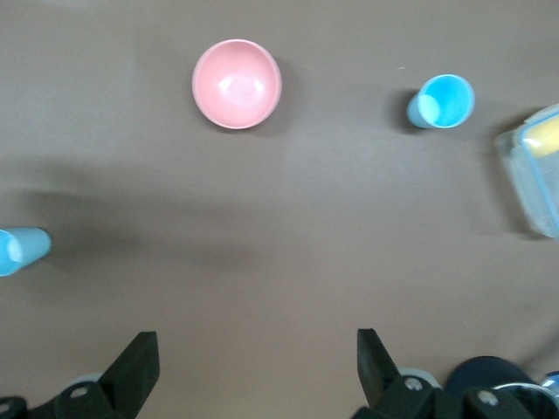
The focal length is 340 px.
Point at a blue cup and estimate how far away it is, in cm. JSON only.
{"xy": [443, 104], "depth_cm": 54.5}
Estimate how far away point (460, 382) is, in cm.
59.1
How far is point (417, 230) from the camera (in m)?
0.59
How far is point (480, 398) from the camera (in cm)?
9.4
